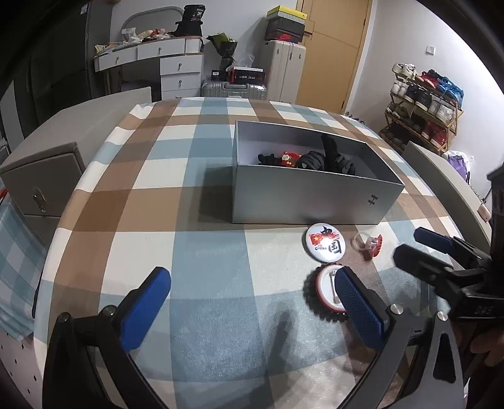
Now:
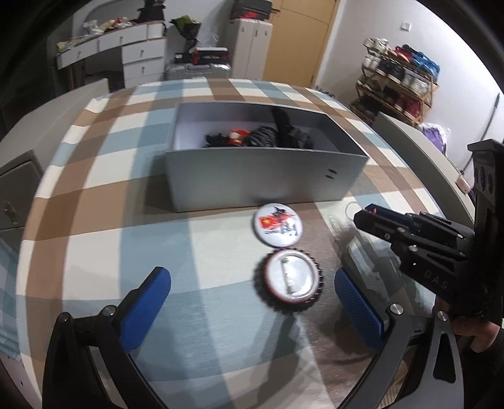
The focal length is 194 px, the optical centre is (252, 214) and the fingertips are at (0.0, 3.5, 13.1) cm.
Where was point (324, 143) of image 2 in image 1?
[365, 170]
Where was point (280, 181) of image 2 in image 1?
[327, 202]
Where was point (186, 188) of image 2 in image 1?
[248, 201]
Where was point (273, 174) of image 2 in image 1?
[325, 196]
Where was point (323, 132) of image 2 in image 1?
[363, 160]
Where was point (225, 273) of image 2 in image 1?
[277, 283]
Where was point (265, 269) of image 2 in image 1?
[316, 281]
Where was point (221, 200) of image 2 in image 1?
[276, 216]
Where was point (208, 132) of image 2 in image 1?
[261, 152]
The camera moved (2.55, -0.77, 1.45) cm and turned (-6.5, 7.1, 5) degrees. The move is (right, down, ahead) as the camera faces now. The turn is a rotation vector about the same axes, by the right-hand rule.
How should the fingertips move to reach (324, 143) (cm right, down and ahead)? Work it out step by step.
In image 1: (365, 170)
Lens distortion: too large to triangulate
Depth: about 22.1 cm
Right of the camera: about 9.1 cm
Down from the camera: about -9.0 cm
Offset = (right, down, depth) - fingertips = (9.1, -9.0, 22.1) - (0.0, 3.5, 13.1) = (9.1, -12.5, 9.0) cm
Would closing now pinch that exact spot? no
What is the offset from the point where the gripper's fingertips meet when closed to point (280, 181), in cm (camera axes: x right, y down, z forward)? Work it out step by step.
In image 1: (327, 202)
Lens distortion: too large to triangulate
Depth: about 16.0 cm
Right of the camera = (x - centre x) * depth / focal length = (280 - 252) * 16.0 / 194 = 2.3 cm
Down from the camera = (y - centre y) * depth / focal length = (181 - 214) * 16.0 / 194 = -2.7 cm
Offset = (right, down, depth) - fingertips = (2.3, -2.7, 16.0) - (0.0, 3.5, 13.1) = (2.3, -6.2, 2.9) cm
Would closing now pinch that exact spot? no
